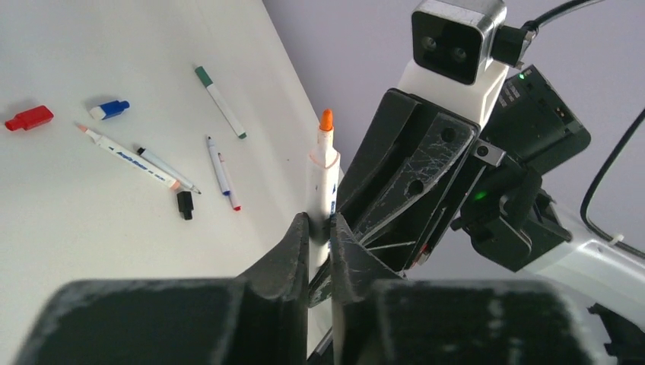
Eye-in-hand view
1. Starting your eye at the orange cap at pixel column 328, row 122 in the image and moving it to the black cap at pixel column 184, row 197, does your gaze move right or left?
left
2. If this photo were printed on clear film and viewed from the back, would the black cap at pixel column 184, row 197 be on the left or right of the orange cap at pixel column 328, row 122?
right
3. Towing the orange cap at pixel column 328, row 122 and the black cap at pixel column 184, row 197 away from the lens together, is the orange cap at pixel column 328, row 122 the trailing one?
yes
